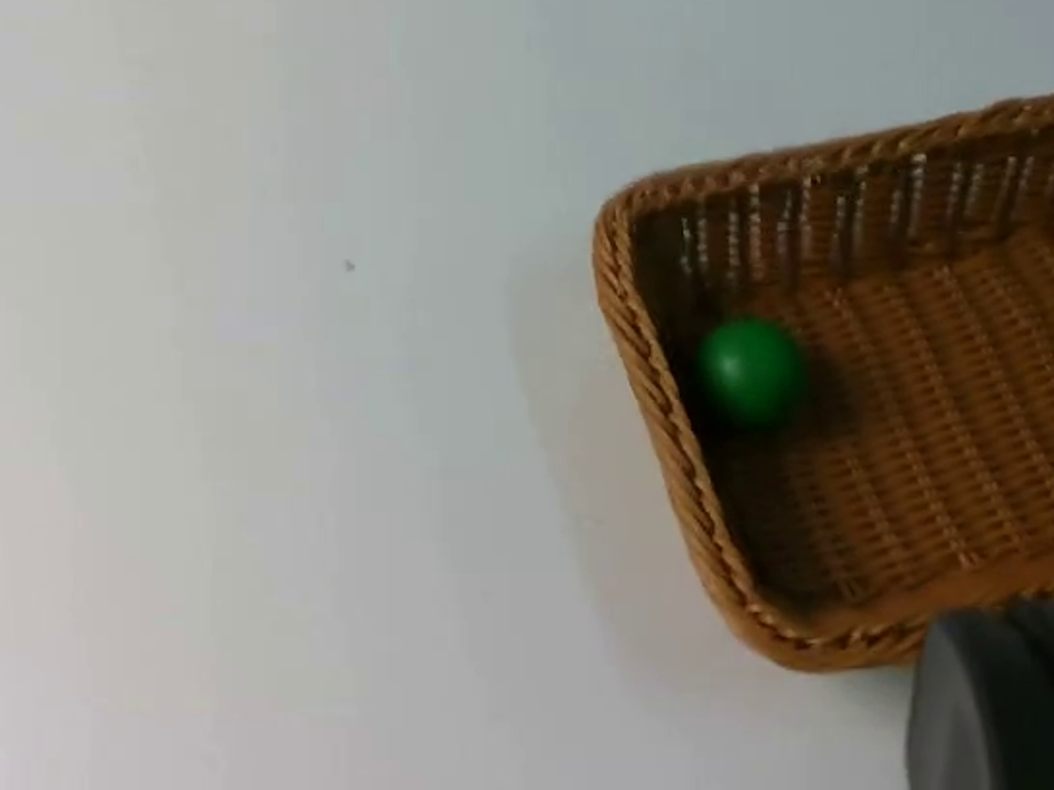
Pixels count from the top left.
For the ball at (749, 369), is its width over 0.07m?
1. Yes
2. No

2.

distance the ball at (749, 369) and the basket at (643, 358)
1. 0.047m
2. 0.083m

1.

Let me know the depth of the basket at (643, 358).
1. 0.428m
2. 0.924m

1.

